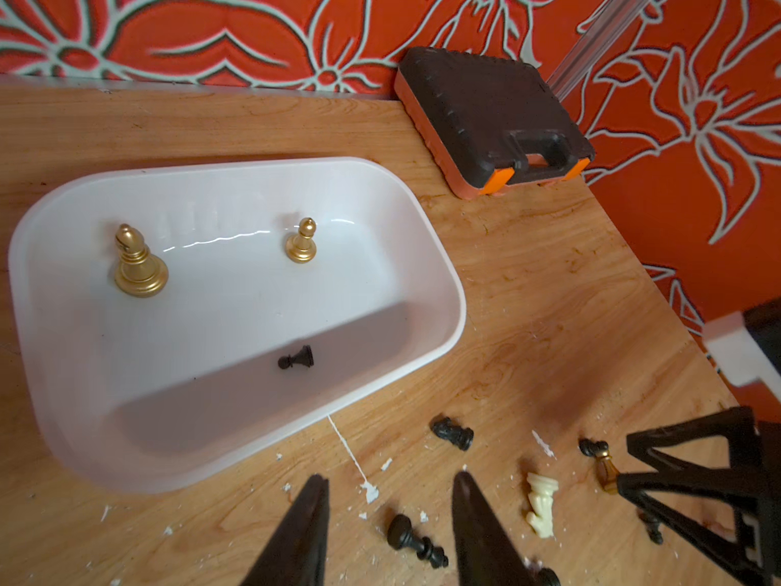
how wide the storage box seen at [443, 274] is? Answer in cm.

approx. 16.3 cm

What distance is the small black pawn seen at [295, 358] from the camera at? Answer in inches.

approx. 9.8 in

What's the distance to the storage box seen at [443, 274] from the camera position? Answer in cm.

approx. 27.2 cm

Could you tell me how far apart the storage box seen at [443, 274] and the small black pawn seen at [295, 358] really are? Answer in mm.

approx. 128 mm

